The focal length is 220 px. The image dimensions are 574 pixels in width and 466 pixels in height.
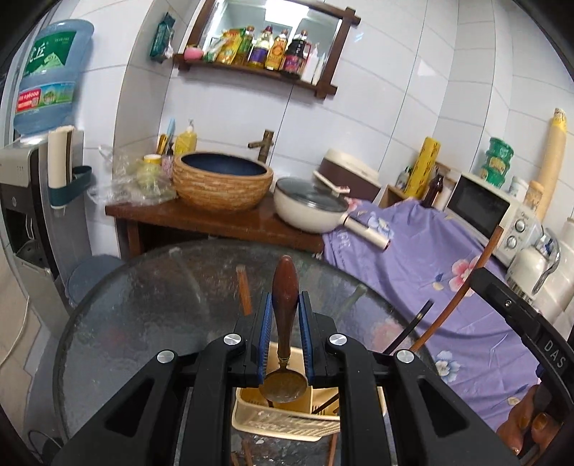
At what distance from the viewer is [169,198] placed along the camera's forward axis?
687 mm

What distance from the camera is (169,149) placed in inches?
31.83

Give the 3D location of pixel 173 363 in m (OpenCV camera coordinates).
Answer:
(-0.041, 0.044, 0.062)

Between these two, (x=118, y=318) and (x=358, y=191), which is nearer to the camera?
(x=118, y=318)

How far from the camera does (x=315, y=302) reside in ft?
1.643

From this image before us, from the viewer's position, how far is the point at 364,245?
759 mm

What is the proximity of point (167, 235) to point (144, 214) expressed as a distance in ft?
0.705

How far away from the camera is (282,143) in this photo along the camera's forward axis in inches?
39.33

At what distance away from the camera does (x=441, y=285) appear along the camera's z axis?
2.179 ft

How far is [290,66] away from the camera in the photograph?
69.8cm

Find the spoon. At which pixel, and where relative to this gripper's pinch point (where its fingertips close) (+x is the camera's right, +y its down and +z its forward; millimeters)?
(284, 323), offset (-1, 10, -16)

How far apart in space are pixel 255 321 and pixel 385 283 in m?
0.724

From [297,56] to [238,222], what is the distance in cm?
73.8

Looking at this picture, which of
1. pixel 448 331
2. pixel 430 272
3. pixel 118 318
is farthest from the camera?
pixel 430 272

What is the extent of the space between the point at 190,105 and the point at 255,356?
3.625ft

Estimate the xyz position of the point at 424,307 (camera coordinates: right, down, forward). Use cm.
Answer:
(14.7, 7.1, 19.4)

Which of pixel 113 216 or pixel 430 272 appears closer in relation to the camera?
pixel 113 216

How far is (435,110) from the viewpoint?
0.942 meters
